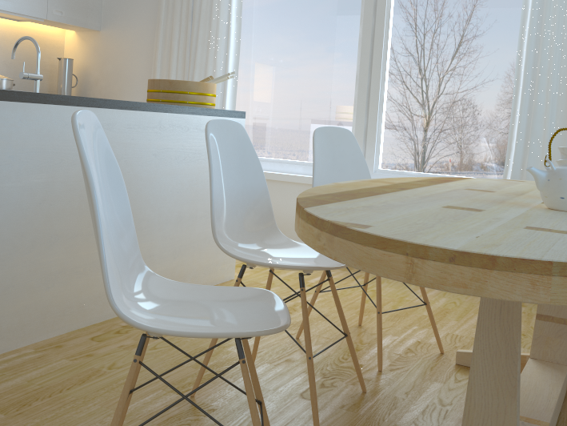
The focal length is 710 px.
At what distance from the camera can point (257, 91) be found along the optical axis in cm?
515

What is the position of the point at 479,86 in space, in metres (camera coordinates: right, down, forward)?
(1.23, -0.80, 4.46)

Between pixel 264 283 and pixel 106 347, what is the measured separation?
1406mm

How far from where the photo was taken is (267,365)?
106 inches

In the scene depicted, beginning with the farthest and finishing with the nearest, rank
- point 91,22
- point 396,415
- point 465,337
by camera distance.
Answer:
point 91,22, point 465,337, point 396,415

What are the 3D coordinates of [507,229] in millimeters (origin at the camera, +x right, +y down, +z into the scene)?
(428, 30, 1386)

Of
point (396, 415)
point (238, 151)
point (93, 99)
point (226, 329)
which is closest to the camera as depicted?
point (226, 329)

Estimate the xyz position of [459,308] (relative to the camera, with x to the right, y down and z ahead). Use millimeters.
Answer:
(913, 493, 3795)

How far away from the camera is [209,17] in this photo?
509 cm

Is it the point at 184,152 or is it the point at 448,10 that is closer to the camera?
the point at 184,152

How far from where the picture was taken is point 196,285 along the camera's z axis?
182cm

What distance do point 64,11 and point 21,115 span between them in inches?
122

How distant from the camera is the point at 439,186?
235 cm

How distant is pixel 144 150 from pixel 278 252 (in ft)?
3.30

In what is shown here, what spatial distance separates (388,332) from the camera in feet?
10.6

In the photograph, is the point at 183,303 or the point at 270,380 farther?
the point at 270,380

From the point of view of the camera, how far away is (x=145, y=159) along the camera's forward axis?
10.4 feet

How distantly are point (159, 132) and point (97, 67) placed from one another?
2.75 meters

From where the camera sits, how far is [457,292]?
1.11 m

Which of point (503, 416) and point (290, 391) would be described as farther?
point (290, 391)

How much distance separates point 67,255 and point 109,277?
143 cm

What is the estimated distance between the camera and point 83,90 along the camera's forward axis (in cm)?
577

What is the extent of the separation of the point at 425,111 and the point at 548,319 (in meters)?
2.20
